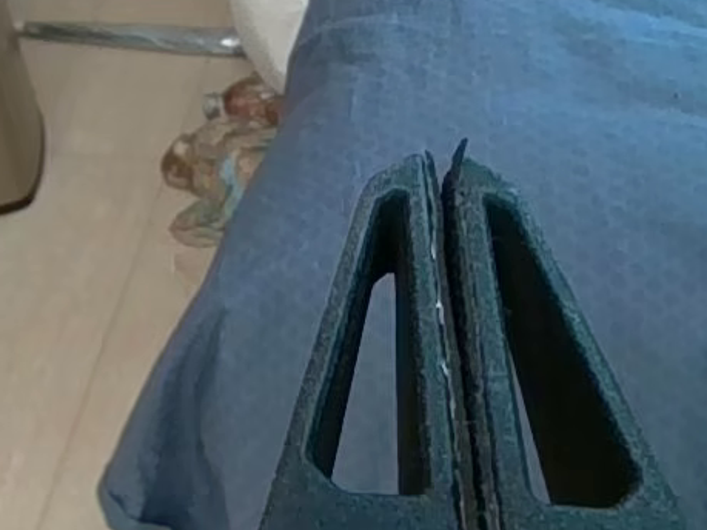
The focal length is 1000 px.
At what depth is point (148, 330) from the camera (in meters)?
1.027

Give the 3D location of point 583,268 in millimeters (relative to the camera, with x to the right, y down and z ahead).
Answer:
(82, 1, 358)

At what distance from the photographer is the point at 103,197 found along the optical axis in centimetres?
115.4

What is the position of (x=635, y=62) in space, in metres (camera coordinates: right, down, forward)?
(0.117, -0.085, 0.417)

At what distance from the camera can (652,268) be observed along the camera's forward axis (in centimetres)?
35.7

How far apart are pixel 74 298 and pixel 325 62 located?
669 millimetres

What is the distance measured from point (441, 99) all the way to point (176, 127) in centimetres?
86.9

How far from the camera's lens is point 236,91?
1.226 m

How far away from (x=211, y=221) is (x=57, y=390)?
0.848 feet

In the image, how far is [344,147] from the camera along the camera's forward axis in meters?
0.399

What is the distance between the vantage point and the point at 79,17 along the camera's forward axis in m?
1.395

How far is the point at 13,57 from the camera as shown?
1.102m

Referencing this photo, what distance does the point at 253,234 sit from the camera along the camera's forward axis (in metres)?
0.394

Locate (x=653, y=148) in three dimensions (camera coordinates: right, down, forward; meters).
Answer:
(0.114, -0.044, 0.382)

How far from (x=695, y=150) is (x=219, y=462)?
222mm

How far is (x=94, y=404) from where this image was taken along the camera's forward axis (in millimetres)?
963

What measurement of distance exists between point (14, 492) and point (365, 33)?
2.060ft
